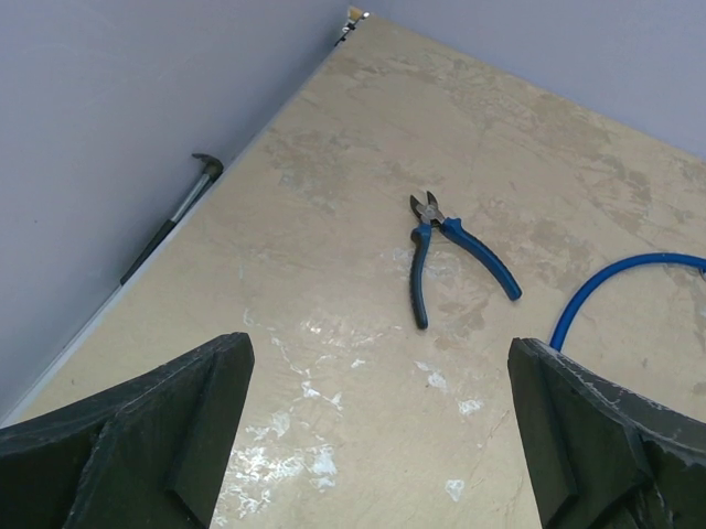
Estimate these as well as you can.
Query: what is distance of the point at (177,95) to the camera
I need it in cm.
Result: 45.1 cm
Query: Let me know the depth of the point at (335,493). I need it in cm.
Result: 37.9 cm
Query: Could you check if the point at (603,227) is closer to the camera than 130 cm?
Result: Yes
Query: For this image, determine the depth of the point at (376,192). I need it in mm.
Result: 523 mm
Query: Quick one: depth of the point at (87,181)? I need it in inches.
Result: 15.9 in
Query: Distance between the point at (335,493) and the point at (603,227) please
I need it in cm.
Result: 40.6 cm
